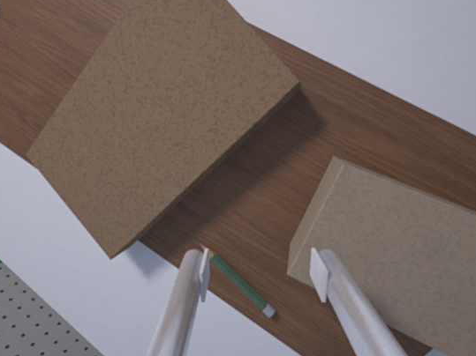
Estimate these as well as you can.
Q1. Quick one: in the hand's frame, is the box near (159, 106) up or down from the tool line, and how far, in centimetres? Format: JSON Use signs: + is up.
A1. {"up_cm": 7.8}

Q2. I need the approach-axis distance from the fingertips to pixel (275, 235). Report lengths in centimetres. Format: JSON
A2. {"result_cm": 8.8}

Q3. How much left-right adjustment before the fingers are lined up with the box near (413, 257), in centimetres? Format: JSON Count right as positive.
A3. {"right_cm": 9.2}

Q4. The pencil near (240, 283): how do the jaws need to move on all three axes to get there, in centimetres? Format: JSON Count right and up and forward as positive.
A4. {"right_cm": -0.8, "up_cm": -7.9, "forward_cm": 8.4}

